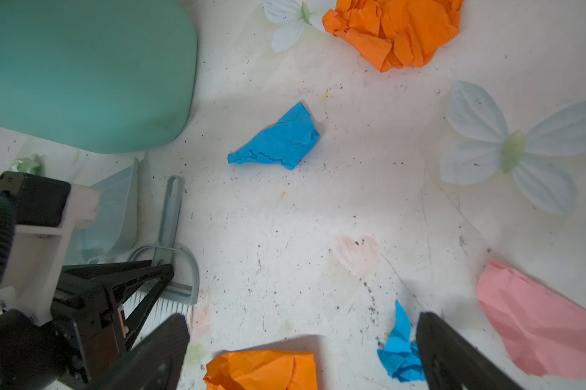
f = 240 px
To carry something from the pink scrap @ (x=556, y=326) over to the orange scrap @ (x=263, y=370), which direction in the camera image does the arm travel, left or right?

Left

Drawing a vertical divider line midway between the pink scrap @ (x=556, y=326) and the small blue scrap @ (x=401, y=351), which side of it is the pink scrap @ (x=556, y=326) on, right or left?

Right

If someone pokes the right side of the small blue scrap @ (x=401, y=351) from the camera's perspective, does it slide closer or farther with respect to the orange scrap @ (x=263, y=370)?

Closer

